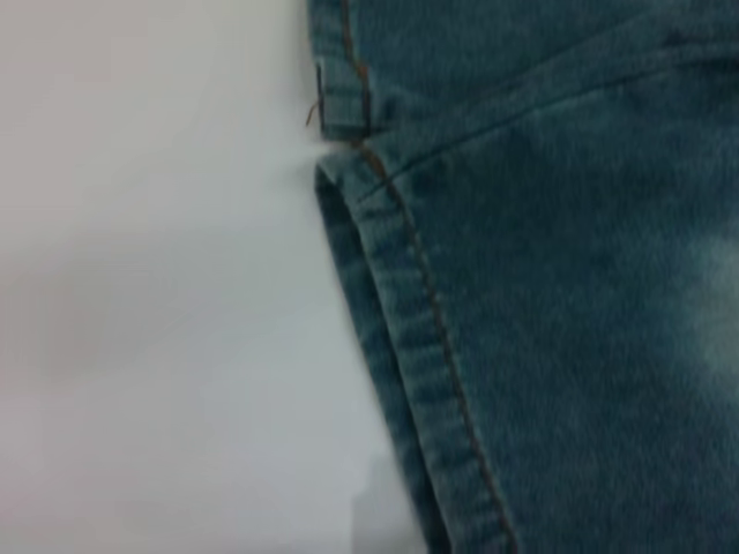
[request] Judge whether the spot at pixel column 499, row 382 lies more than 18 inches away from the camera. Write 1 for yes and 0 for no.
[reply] 0
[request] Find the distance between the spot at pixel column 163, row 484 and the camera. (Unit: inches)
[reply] roughly 8.0 inches
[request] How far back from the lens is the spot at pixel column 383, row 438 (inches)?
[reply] roughly 7.9 inches
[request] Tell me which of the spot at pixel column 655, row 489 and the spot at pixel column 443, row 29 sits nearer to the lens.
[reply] the spot at pixel column 655, row 489
